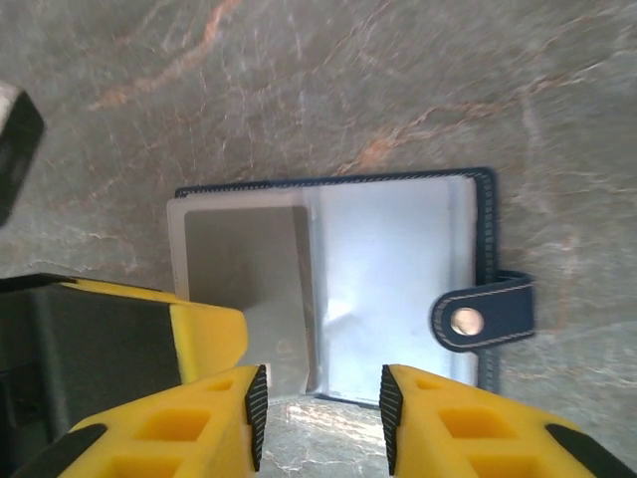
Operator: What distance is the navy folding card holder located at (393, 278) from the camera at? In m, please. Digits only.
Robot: 0.162
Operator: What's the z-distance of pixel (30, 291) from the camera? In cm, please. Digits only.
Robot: 10.4
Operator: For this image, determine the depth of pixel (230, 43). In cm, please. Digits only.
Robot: 19.9
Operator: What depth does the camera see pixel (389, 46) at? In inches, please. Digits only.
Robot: 6.6
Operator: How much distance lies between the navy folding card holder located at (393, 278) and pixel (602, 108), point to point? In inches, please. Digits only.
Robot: 3.9
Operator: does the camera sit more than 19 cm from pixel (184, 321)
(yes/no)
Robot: no
